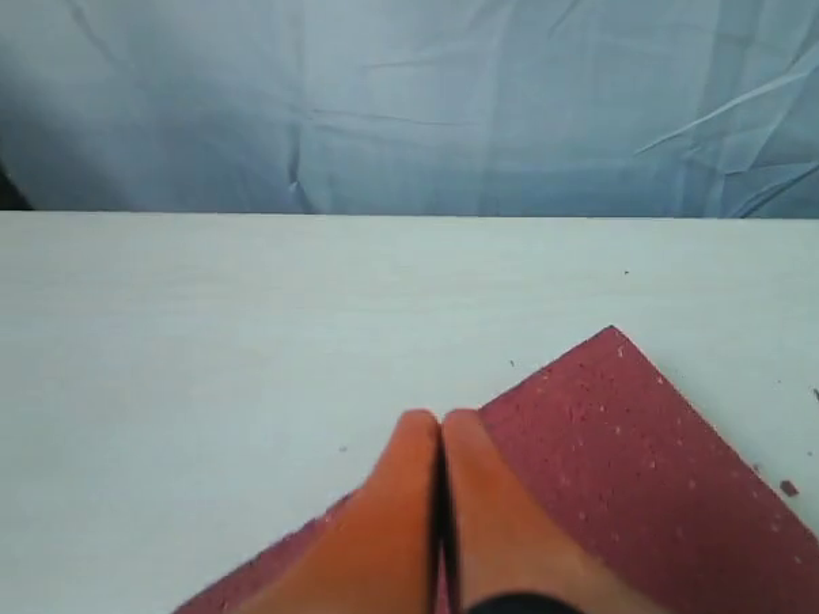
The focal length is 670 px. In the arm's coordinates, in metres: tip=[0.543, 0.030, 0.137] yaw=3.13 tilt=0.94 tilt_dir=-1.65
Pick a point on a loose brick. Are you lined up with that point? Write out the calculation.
Loose brick: at (651, 478)
Going straight down, the gripper lands at: (397, 600)
Error right in the picture ≈ 0.084 m
Error up in the picture ≈ 0.032 m
Picture right, in the arm's axes = (cos(yaw), sin(yaw)) = (cos(3.13), sin(3.13)) = (-1.000, 0.012)
Picture up, in the arm's axes = (-sin(yaw), cos(yaw)) = (-0.012, -1.000)
Move = error right × picture right + error up × picture up = 0.084 × (-1.000, 0.012) + 0.032 × (-0.012, -1.000) = (-0.084, -0.031) m
New position = tip + move = (0.543, 0.030) + (-0.084, -0.031) = (0.459, -0.001) m
Length of the move = √((-0.084)² + (-0.031)²) = 0.090 m
Lined up (within 0.02 m)? 0.090 ≥ 0.02, so no
